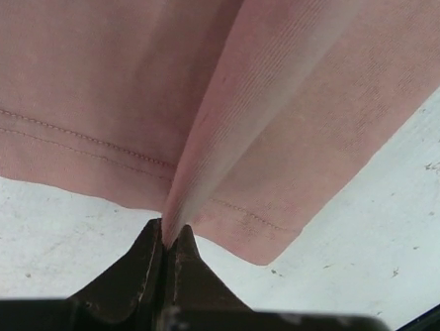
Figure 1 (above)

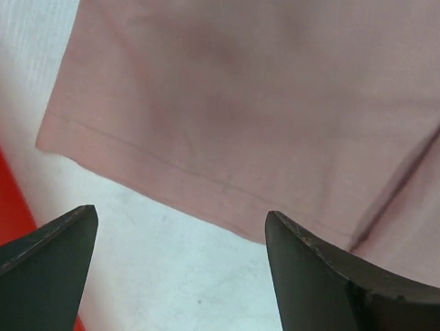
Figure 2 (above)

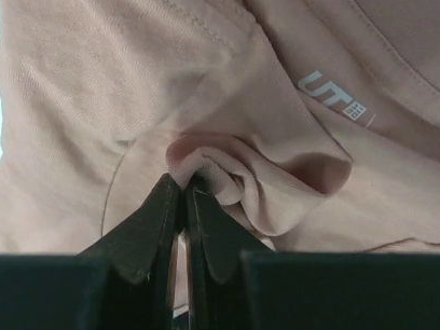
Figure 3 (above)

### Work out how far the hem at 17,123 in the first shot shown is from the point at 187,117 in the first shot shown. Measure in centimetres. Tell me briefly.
Estimated: 6.2 centimeters.

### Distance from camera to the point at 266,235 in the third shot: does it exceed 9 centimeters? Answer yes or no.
Yes.

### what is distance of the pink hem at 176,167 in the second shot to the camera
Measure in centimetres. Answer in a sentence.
It's roughly 23.7 centimeters from the lens.

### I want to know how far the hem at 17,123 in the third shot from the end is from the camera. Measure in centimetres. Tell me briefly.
Roughly 13.4 centimeters from the viewpoint.

